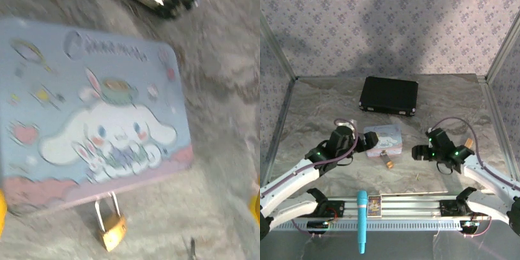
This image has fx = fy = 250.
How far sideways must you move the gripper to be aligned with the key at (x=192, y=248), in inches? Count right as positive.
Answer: 3.3
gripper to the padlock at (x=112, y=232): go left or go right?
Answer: left
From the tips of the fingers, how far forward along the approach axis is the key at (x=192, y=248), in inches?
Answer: 5.6
